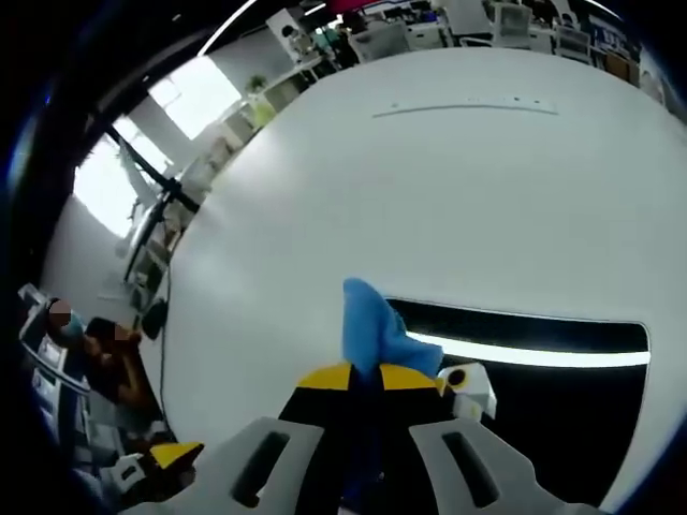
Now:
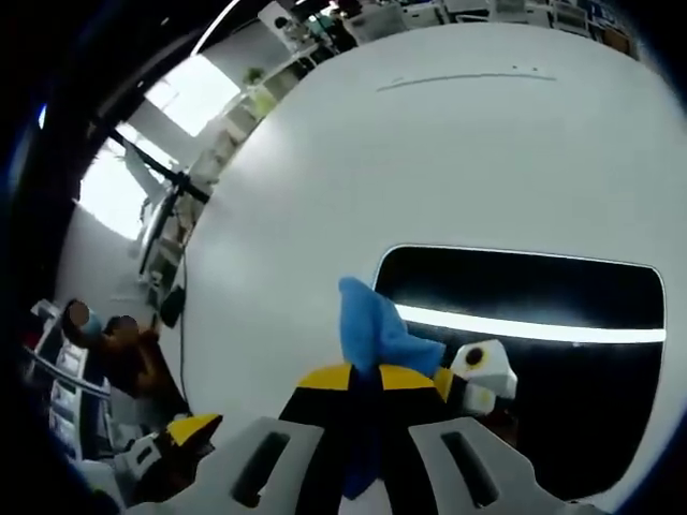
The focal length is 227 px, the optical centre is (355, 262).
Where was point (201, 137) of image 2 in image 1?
[198, 141]
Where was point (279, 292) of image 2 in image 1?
[263, 321]
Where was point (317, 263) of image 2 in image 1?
[301, 296]
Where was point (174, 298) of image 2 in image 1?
[156, 312]
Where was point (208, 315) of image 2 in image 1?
[191, 333]
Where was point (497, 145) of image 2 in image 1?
[493, 184]
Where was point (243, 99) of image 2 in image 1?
[243, 106]
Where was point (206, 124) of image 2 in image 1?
[204, 129]
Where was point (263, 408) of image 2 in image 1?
hidden
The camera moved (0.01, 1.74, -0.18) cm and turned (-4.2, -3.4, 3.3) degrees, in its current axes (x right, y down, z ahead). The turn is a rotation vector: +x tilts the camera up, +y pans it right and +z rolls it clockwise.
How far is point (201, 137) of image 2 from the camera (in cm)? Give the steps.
In image 1: (198, 141)
Lens distortion: too large to triangulate
Depth by eye ≈ 319.8 cm
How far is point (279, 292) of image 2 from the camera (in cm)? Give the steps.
In image 1: (263, 321)
Lens distortion: too large to triangulate
Depth by eye ≈ 21.2 cm
